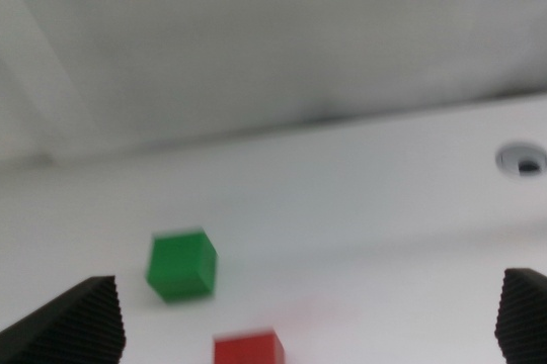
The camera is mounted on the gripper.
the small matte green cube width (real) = 7.0 cm
